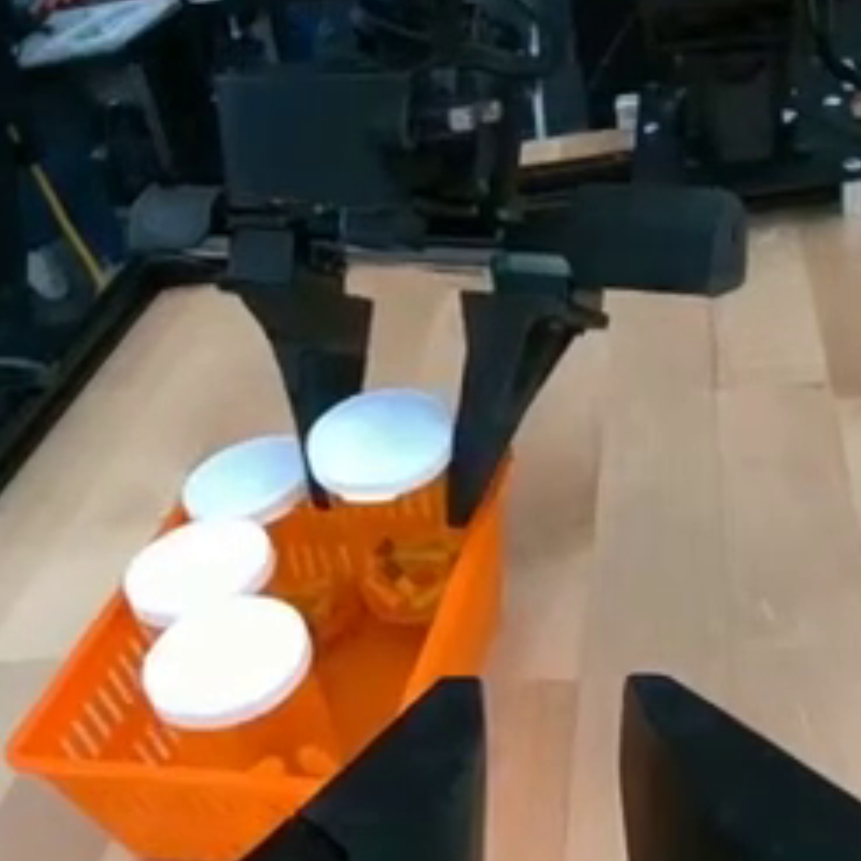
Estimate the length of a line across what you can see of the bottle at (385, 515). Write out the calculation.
Real span ≈ 7.8 cm
Opposite edges: (375, 394), (395, 620)
Apparent span = √((395 − 375)² + (620 − 394)²) = 227 px
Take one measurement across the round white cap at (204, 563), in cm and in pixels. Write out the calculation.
Real span ≈ 4.5 cm
Opposite edges: (128, 593), (268, 539)
Apparent span = √((268 − 128)² + (593 − 539)²) = 150 px
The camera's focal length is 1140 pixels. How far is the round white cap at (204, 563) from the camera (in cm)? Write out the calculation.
Depth = focal length × real span ÷ apparent span = 1140 × 4.5 ÷ 150 = 34.2 cm
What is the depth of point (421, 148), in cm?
29.9
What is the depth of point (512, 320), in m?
0.332
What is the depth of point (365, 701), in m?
0.373
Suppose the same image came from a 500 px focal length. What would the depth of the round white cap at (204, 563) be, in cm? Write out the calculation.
Depth = focal length × real span ÷ apparent span = 500 × 4.5 ÷ 150 = 15.0 cm
